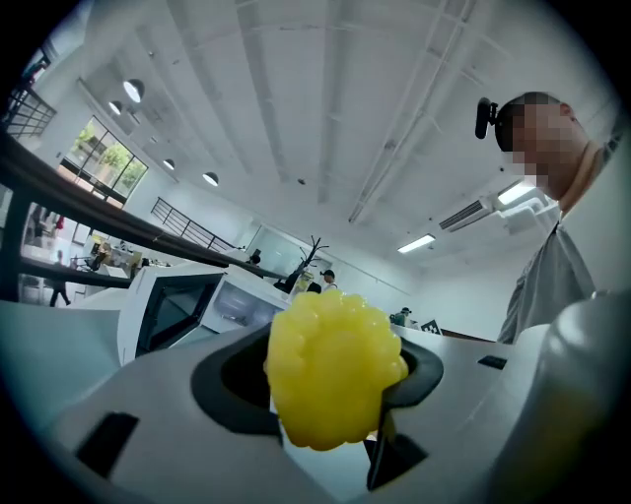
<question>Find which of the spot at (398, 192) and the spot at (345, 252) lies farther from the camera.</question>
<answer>Probably the spot at (345, 252).</answer>
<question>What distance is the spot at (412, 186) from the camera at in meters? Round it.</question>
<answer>Close to 2.3 m.</answer>
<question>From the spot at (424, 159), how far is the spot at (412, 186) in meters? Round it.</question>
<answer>The distance is about 0.6 m.</answer>
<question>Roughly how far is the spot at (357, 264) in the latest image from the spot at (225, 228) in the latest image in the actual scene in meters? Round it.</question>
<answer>4.4 m or so.</answer>
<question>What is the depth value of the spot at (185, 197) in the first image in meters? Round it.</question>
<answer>It's about 4.5 m away.</answer>
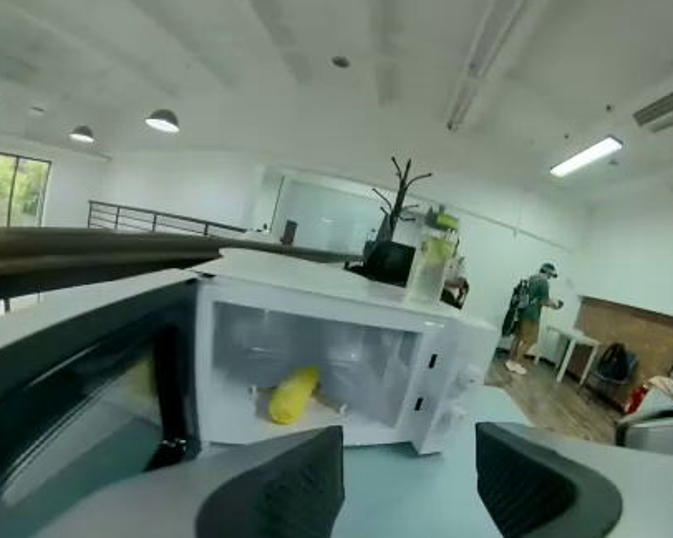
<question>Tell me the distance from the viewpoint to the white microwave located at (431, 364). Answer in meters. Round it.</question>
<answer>Somewhere near 0.3 m.</answer>
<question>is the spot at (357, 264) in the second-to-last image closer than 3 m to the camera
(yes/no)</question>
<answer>no</answer>
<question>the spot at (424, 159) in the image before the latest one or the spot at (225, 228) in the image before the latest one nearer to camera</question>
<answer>The spot at (424, 159) in the image before the latest one is in front.</answer>
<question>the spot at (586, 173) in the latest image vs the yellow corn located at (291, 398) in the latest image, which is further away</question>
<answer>The spot at (586, 173) in the latest image, I'd say.</answer>
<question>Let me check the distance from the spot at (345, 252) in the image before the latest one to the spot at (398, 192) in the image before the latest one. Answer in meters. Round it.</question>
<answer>Roughly 2.3 m.</answer>
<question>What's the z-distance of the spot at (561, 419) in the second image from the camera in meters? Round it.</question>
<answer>It's about 1.6 m away.</answer>
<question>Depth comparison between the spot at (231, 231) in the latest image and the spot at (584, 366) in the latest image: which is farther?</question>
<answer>I think the spot at (231, 231) in the latest image.</answer>
